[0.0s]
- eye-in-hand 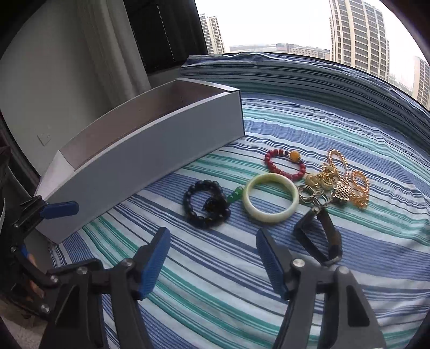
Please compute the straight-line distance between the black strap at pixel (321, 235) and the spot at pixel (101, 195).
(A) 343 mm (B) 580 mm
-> A
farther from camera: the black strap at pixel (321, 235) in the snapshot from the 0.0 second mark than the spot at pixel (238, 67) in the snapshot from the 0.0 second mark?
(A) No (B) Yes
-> A
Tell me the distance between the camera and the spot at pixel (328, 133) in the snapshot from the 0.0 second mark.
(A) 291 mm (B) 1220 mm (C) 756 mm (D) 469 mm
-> A
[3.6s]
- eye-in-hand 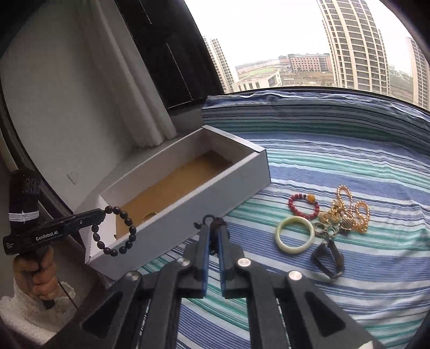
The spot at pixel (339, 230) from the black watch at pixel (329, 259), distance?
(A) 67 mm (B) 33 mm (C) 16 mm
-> A
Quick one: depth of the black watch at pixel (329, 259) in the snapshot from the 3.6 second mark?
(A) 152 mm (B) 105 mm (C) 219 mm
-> C
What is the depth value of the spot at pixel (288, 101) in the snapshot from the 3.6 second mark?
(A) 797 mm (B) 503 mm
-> B
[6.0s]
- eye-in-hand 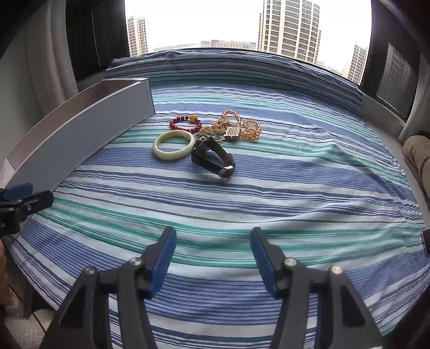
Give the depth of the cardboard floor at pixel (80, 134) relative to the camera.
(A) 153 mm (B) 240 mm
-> B
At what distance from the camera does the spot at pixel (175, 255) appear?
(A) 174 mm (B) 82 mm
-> A
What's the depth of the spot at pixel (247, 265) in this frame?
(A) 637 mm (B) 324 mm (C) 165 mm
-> C
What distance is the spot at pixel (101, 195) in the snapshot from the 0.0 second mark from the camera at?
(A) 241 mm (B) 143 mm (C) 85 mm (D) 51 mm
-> A
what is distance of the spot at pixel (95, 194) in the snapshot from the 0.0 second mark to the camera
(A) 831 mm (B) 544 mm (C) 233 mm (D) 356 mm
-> C
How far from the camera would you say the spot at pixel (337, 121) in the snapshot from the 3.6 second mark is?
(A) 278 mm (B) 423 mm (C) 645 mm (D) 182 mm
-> B
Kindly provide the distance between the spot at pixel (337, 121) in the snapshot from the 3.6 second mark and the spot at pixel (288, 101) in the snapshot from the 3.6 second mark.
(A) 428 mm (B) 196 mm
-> B
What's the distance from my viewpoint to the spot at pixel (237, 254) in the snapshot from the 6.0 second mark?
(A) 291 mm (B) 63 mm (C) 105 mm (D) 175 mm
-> D
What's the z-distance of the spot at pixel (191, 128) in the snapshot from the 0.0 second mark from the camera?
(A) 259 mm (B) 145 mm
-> A
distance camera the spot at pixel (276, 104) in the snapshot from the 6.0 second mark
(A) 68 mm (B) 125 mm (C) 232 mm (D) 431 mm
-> D
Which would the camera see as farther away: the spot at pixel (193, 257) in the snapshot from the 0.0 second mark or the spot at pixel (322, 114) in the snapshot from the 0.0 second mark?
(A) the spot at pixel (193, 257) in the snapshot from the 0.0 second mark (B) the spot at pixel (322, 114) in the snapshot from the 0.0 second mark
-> B
